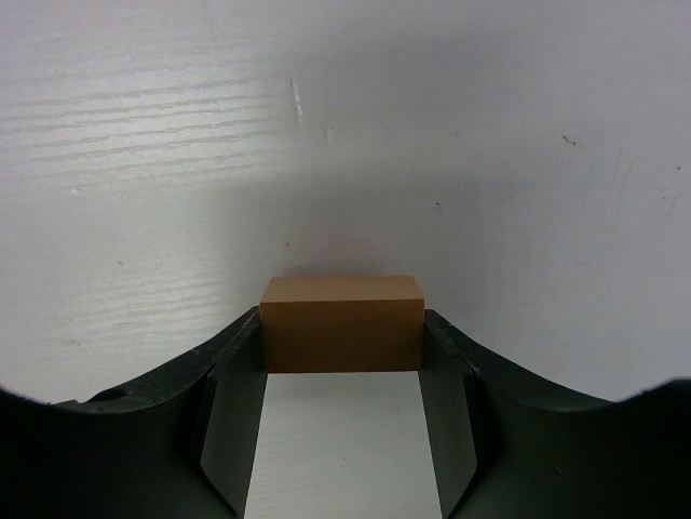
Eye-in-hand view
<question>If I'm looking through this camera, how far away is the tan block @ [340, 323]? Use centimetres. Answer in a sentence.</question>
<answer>The tan block @ [340, 323] appears at a camera distance of 12.7 cm.</answer>
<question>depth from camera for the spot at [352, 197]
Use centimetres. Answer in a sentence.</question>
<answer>The camera sees the spot at [352, 197] at a depth of 15.1 cm.</answer>
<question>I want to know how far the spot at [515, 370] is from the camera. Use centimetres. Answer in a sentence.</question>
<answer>The camera is separated from the spot at [515, 370] by 8.8 cm.</answer>
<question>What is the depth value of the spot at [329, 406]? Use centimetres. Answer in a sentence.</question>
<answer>As far as I can tell, the spot at [329, 406] is 17.8 cm from the camera.</answer>
